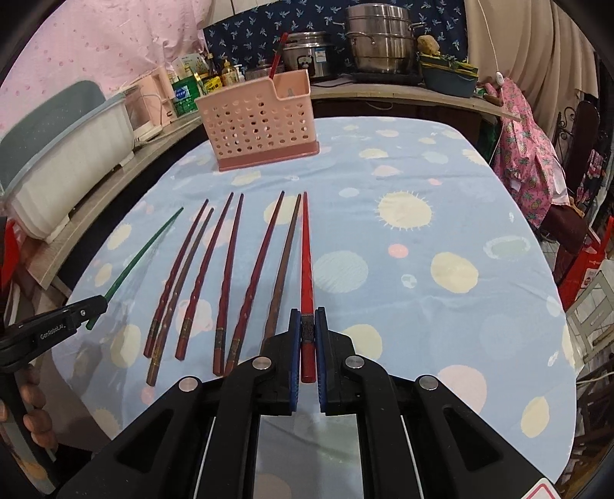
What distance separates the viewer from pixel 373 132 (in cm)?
41.0

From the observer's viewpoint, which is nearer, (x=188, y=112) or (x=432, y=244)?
(x=432, y=244)

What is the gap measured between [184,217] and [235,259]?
0.477 ft

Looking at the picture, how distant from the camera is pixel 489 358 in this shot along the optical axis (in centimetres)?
12.7

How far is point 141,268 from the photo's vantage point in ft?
0.84

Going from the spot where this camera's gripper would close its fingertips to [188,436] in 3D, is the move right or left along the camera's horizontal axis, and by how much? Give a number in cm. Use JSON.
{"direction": "left", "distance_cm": 3.2}

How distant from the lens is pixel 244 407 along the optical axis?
52 mm

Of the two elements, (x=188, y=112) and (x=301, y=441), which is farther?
(x=188, y=112)

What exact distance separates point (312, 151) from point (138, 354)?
0.38 m

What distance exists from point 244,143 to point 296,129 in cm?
9.0

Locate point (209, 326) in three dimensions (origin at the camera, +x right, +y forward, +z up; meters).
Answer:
(-0.086, 0.189, -0.060)

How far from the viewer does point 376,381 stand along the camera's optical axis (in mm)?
62

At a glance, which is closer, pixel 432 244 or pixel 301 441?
pixel 301 441

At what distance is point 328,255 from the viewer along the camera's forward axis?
220mm

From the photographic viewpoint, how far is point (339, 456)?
0.11 metres

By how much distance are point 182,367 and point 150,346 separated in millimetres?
46

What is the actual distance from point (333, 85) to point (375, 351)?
89.5 centimetres

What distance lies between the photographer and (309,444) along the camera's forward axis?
0.12m

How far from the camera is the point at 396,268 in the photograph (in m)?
0.20

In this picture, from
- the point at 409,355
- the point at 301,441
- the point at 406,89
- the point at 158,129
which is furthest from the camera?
the point at 406,89

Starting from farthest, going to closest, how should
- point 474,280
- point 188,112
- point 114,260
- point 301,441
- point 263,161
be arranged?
point 188,112
point 263,161
point 114,260
point 474,280
point 301,441

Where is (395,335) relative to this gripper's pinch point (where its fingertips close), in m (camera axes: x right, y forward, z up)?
(0.062, 0.030, -0.020)

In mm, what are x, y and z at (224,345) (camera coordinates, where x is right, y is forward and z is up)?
(-68, 175, -71)

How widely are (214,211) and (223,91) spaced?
191 millimetres

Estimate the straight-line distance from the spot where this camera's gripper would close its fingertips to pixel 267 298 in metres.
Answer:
0.08

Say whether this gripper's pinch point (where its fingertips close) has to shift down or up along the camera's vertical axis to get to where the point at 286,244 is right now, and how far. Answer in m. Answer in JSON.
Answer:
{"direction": "up", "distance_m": 0.050}

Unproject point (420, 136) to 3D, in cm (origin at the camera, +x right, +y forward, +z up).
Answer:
(21.8, 38.2, 23.6)
